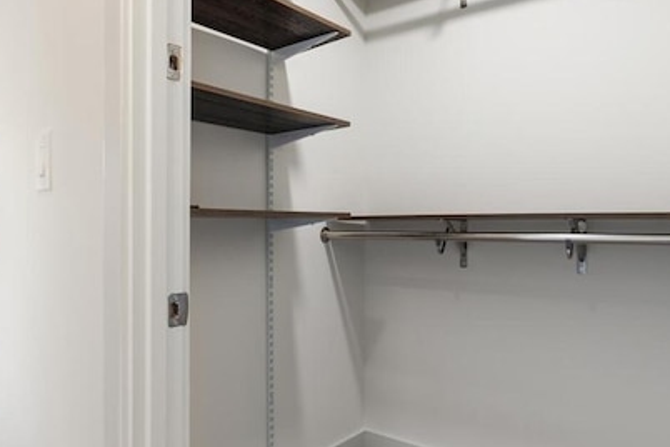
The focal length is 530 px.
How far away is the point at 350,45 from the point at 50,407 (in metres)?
1.91

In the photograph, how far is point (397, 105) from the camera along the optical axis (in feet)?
7.87

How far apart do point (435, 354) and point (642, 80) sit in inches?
49.5

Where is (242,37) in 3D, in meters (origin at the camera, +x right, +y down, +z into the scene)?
(-0.33, -0.66, 1.85)

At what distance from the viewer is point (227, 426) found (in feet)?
6.00

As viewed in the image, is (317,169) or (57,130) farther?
(317,169)

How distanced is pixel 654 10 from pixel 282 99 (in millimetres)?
1267

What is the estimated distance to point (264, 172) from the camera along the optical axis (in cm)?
198

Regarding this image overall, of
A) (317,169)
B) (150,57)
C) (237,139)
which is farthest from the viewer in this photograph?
(317,169)

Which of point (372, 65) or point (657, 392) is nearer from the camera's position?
point (657, 392)

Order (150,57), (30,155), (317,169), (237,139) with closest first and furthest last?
(150,57), (30,155), (237,139), (317,169)

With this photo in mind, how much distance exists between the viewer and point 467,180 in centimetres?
224

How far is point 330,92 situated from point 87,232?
1547 mm

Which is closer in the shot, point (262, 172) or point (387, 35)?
point (262, 172)

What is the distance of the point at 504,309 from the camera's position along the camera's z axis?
2.17 m

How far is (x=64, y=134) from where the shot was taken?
1.02 meters

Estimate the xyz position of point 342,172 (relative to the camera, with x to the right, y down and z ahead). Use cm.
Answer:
(2, -22, 235)

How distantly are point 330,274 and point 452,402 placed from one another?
2.41 feet

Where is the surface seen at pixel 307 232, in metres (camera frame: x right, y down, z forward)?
(-0.12, 0.04, 2.20)

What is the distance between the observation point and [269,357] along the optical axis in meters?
2.00

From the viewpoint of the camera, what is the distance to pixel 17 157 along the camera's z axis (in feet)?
3.95

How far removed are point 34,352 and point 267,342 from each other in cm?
98

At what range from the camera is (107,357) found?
2.88ft
